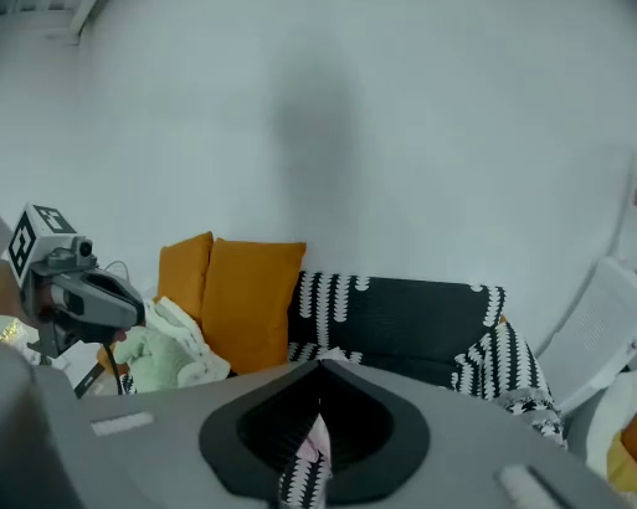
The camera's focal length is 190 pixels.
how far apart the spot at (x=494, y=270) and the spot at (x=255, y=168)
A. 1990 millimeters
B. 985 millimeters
B
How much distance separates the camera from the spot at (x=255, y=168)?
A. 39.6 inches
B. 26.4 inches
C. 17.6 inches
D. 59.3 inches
B
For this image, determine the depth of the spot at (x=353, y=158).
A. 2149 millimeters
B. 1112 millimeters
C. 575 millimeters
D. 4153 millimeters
C
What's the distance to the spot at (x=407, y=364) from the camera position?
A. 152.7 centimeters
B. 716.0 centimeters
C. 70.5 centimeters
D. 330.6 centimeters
C
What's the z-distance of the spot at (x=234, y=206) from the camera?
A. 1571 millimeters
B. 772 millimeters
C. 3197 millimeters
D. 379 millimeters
B
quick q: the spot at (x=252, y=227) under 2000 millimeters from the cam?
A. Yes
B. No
A
